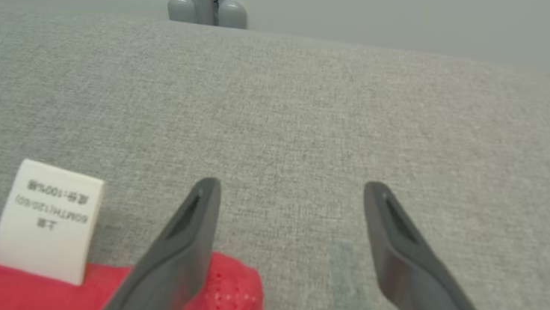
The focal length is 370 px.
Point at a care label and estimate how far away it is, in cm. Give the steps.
Location: (49, 214)
Edge pixels: (35, 273), (61, 169)
Apparent size = √((61 − 35)² + (273 − 169)²) = 107 px
Physical size ≈ 3.0 cm
Distance from the camera = focal length × physical size / apparent size = 370 × 3.0 / 107 = 10.4 cm
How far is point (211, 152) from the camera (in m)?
0.151
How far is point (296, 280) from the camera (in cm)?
11.7
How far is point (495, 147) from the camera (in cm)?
17.2
